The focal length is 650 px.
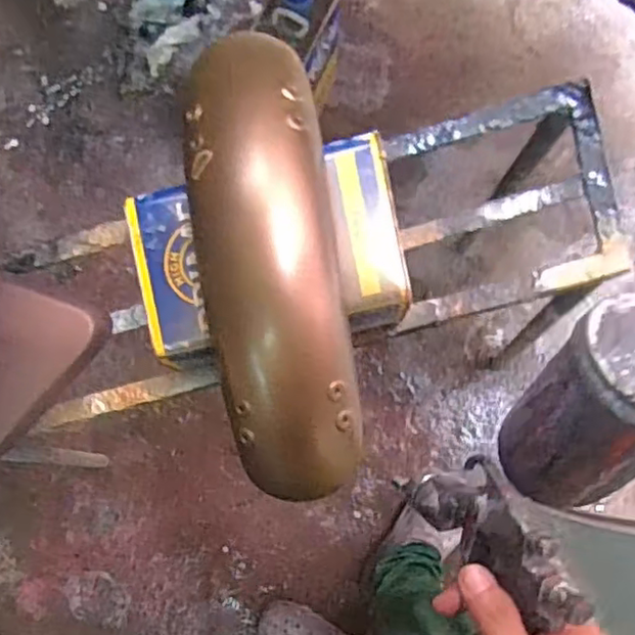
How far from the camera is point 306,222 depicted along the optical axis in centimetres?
63.0

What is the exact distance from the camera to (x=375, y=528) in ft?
3.877

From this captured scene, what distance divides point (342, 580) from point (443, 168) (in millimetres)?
773

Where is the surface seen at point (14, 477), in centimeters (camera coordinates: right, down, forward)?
(-62.9, 32.9, 124.2)

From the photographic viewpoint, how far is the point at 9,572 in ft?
3.943

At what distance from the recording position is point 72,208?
4.424 ft

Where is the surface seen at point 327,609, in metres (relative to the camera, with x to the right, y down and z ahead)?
(0.020, 0.559, 1.148)

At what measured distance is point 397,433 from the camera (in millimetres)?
1260

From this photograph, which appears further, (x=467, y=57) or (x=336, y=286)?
(x=467, y=57)

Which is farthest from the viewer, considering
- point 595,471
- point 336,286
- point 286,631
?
point 286,631

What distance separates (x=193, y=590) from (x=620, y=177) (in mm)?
1133

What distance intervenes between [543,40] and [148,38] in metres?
0.745

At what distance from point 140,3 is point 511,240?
0.846 metres

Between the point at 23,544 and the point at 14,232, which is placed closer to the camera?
the point at 23,544

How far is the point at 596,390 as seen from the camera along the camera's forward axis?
321mm

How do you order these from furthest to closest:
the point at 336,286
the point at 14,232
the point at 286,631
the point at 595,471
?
1. the point at 14,232
2. the point at 286,631
3. the point at 336,286
4. the point at 595,471

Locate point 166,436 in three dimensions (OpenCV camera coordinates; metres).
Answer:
(-0.310, 0.244, 1.266)

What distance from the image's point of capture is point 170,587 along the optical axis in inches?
47.23

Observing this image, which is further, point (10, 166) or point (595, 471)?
point (10, 166)

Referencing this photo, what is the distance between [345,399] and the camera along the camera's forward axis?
60.7 centimetres

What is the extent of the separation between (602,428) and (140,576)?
1.098m

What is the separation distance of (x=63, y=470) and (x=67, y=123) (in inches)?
27.60

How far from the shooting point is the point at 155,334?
0.625m
